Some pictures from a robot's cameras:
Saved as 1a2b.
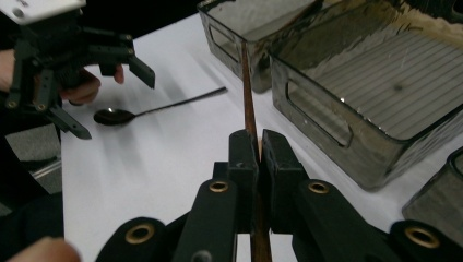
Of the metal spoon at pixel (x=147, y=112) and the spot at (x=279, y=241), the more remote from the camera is the metal spoon at pixel (x=147, y=112).
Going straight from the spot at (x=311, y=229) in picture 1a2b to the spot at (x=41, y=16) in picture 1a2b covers 27.7 centimetres.
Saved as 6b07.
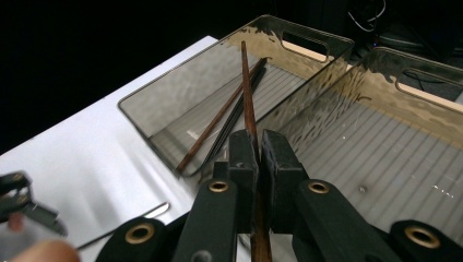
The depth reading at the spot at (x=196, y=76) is 34.7 centimetres.
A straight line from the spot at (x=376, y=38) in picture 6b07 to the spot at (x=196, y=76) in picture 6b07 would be 139.1 centimetres long.
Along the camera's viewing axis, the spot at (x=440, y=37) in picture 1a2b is 31.4 centimetres out.
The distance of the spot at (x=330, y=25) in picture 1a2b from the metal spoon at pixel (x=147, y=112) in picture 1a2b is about 25.7 centimetres.
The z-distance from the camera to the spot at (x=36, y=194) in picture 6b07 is 31.5 centimetres.
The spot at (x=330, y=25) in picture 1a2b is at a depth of 26.9 centimetres.
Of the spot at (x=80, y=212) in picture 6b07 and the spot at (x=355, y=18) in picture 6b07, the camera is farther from the spot at (x=355, y=18) in picture 6b07.
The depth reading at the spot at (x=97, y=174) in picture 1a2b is 28.2 centimetres.
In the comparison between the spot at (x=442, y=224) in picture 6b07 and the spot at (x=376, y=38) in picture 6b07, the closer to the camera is the spot at (x=442, y=224) in picture 6b07.
